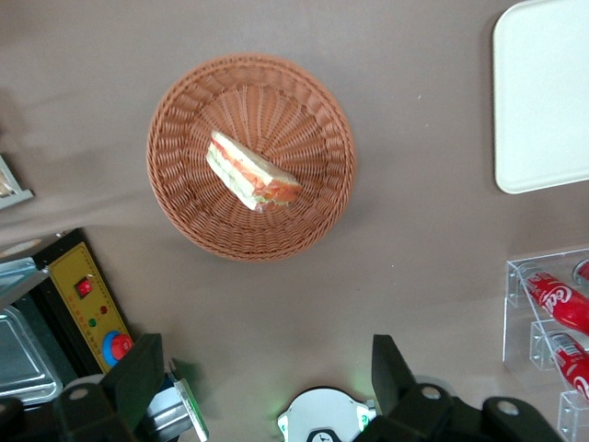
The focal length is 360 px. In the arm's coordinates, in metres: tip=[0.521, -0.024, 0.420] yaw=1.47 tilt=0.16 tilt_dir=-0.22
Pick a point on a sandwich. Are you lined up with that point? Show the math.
Sandwich: pixel (248, 172)
Going straight down, the gripper lands at: (291, 181)
Offset right in the picture ≈ -0.054 m
Offset up in the picture ≈ 0.021 m
Picture right, in the arm's axes = (cos(yaw), sin(yaw)) = (cos(1.47), sin(1.47)) = (0.101, 0.995)
Picture up, in the arm's axes = (-sin(yaw), cos(yaw)) = (-0.995, 0.101)
Move = offset right * picture right + offset up * picture up = -0.054 * (0.101, 0.995) + 0.021 * (-0.995, 0.101) = (-0.026, -0.052) m
New position = tip + move = (0.521, -0.024) + (-0.026, -0.052) = (0.495, -0.076) m
Length of the move = sqrt((-0.026)^2 + (-0.052)^2) = 0.058 m
Lined up (within 0.02 m)? 0.058 >= 0.02, so no
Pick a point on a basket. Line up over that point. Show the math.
Basket: pixel (184, 110)
Going straight down, the gripper lands at: (291, 181)
Offset right in the picture ≈ -0.151 m
Offset up in the picture ≈ 0.094 m
Picture right, in the arm's axes = (cos(yaw), sin(yaw)) = (cos(1.47), sin(1.47)) = (0.101, 0.995)
Picture up, in the arm's axes = (-sin(yaw), cos(yaw)) = (-0.995, 0.101)
Move = offset right * picture right + offset up * picture up = -0.151 * (0.101, 0.995) + 0.094 * (-0.995, 0.101) = (-0.109, -0.141) m
New position = tip + move = (0.521, -0.024) + (-0.109, -0.141) = (0.412, -0.165) m
Length of the move = sqrt((-0.109)^2 + (-0.141)^2) = 0.178 m
Lined up before the move (within 0.02 m)? 0.178 >= 0.02, so no
